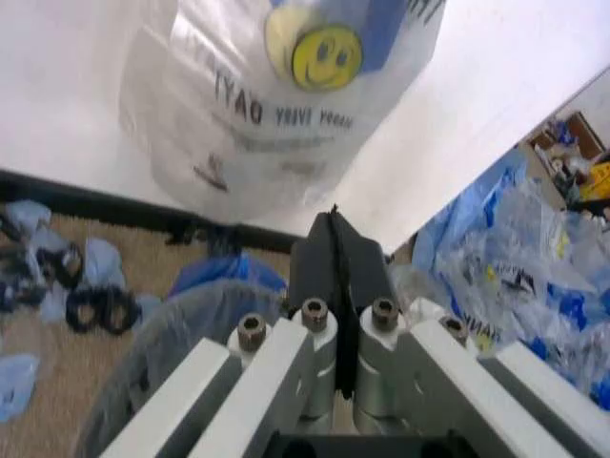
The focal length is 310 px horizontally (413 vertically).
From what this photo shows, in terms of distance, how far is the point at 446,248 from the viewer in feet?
3.171

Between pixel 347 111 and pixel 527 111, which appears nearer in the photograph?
pixel 347 111

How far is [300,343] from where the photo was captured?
0.076 meters

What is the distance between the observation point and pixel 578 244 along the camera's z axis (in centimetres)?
95.0

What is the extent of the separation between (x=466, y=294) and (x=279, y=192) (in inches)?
25.67

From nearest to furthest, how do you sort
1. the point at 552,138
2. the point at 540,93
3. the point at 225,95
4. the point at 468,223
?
the point at 225,95
the point at 540,93
the point at 468,223
the point at 552,138

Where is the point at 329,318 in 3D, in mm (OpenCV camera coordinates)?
(8, 20, 94)

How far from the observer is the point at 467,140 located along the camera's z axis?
1.906ft

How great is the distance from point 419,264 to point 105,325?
853 millimetres

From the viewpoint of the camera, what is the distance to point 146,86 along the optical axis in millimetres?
303

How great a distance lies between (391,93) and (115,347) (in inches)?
18.50

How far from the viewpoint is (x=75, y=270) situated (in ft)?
1.440

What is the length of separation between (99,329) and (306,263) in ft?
1.442

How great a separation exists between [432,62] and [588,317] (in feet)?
2.723

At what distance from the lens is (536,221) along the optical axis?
35.38 inches

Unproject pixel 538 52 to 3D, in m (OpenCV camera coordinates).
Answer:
(0.359, -0.207, 0.467)

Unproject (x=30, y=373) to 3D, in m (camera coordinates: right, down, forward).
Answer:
(-0.334, 0.129, 0.374)

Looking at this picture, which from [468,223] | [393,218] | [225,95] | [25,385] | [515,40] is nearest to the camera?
[225,95]

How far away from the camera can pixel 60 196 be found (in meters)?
0.436

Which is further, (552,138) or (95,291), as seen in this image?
(552,138)

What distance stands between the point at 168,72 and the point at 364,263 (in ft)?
0.867

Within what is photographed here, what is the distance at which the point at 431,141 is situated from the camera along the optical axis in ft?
1.825

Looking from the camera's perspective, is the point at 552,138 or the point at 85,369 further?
the point at 552,138
